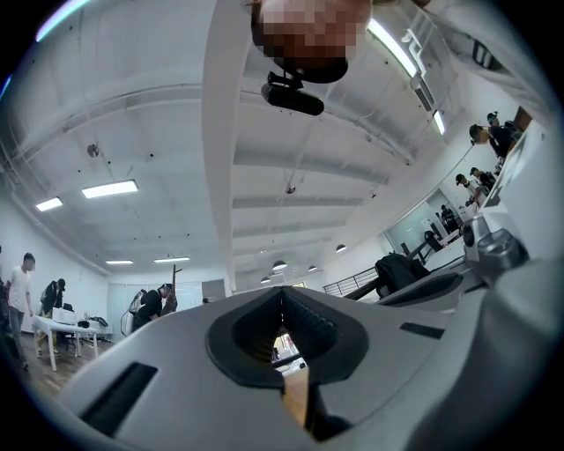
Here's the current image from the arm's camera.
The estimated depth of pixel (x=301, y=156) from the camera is 2.55 m.
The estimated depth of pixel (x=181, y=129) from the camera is 1.56 m.
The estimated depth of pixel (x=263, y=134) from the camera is 2.07 m.
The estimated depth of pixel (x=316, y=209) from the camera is 4.59 m.
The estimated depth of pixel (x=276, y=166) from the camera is 2.58 m.
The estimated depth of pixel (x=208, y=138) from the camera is 0.72 m.
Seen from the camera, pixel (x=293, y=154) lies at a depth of 2.61 m.
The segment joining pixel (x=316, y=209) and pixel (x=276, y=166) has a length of 2.51 m.
